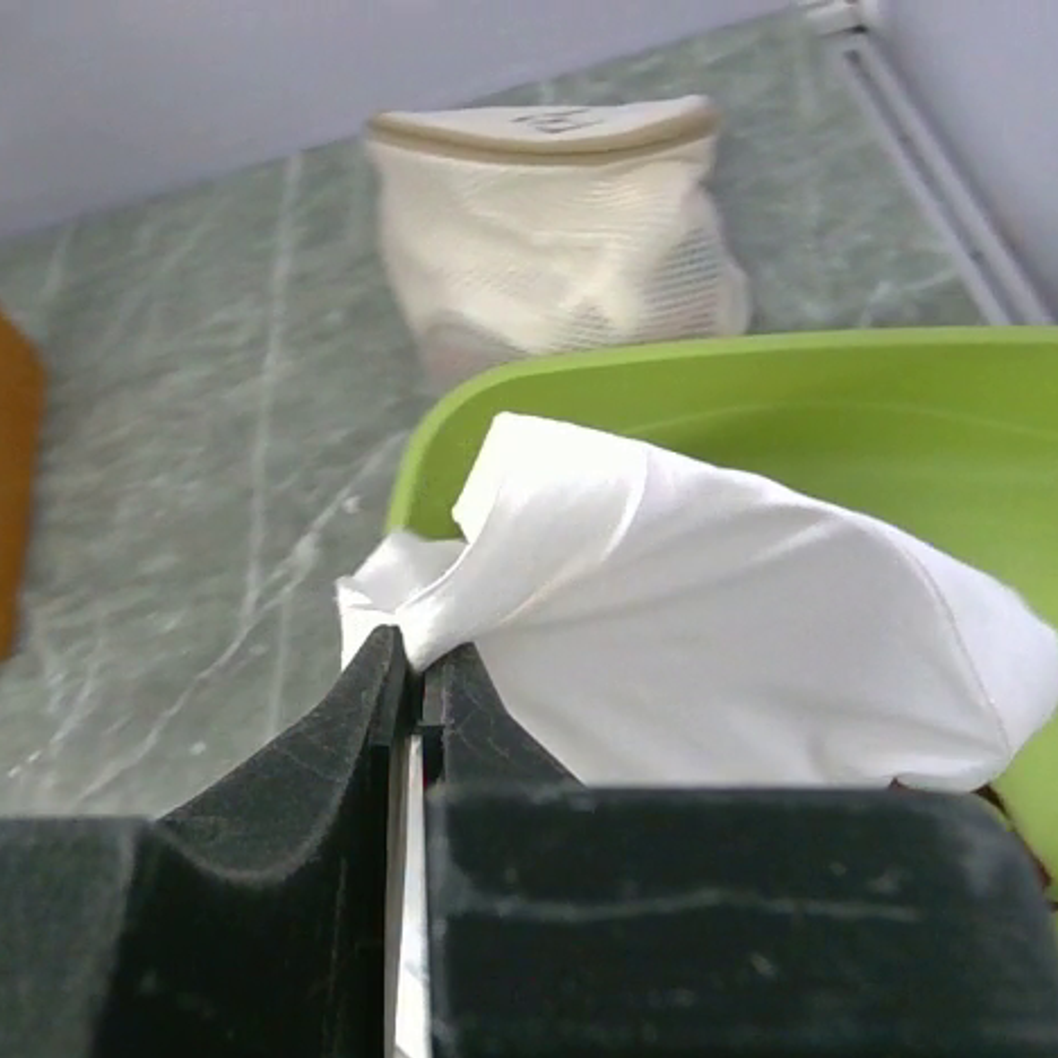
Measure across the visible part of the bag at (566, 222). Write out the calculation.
True span ~ 15.2 cm
Endpoints: (383, 256), (708, 197)
Span in pixels = sqrt((708 - 383)**2 + (256 - 197)**2) = 330 px
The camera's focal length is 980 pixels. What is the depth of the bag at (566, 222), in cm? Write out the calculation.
Depth = focal length * true span / span in pixels = 980 * 15.2 / 330 = 45.1 cm
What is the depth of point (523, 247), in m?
0.424
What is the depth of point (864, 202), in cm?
53.9
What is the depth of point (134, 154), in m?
0.596
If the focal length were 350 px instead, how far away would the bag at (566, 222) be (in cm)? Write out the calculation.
Depth = focal length * true span / span in pixels = 350 * 15.2 / 330 = 16.1 cm
